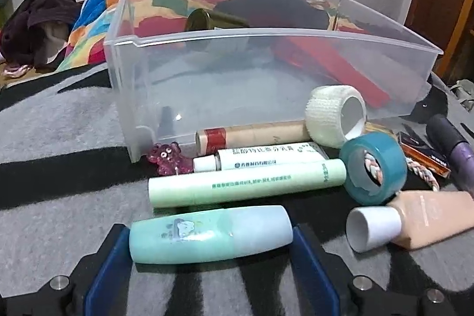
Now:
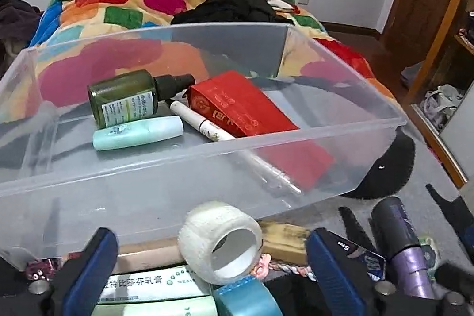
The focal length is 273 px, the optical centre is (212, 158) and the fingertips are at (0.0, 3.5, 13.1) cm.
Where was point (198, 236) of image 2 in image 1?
[328, 100]
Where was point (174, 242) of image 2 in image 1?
[296, 124]
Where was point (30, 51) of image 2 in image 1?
out of view
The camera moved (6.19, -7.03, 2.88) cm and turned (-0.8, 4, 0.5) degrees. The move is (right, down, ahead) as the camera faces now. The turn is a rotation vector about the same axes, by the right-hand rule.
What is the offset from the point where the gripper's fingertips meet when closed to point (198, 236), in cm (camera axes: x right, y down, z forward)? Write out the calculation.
Match in image 1: (328, 100)
Lens distortion: large, but it has little effect on this depth
With the camera's turn undone = (328, 100) rotated by (0.8, -4, -0.5) degrees = (306, 97)
Disparity in y = 97 - 236 = -139 px
Pixels from centre = 97 - 158 = -61 px
Depth = (focal length * move down - pixels from centre * move ahead) / disparity = (273 * (-7.03) - (-61) * 2.88) / (-139) = (-1919.19 - (-175.68)) / (-139) = -1743.51 / (-139) = 12.5 cm
Right of the camera = (x - centre x) * depth / focal length = (198 - 212) * 12.5 / 273 = -0.6 cm
Down from the camera = (y - centre y) * depth / focal length = (236 - 158) * 12.5 / 273 = 3.6 cm
From the fingertips = (right, down, depth) - fingertips = (-0.6, 3.6, 12.5) - (0.0, 3.5, 13.1) = (-0.6, 0.1, -0.6) cm
Between the fingers? yes
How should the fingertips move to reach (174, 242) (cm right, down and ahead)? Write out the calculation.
Match in image 1: (296, 124)
Lens distortion: small
With the camera's turn undone = (296, 124) rotated by (0.8, -4, -0.5) degrees = (275, 120)
Disparity in y = 120 - 242 = -122 px
Pixels from centre = 120 - 158 = -38 px
Depth = (focal length * move down - pixels from centre * move ahead) / disparity = (273 * (-7.03) - (-38) * 2.88) / (-122) = (-1919.19 - (-109.44)) / (-122) = -1809.75 / (-122) = 14.8 cm
Right of the camera ≈ -2.1 cm
Down from the camera ≈ 4.7 cm
From the fingertips = (right, down, depth) - fingertips = (-2.1, 4.7, 14.8) - (0.0, 3.5, 13.1) = (-2.1, 1.2, 1.7) cm
Between the fingers? maybe
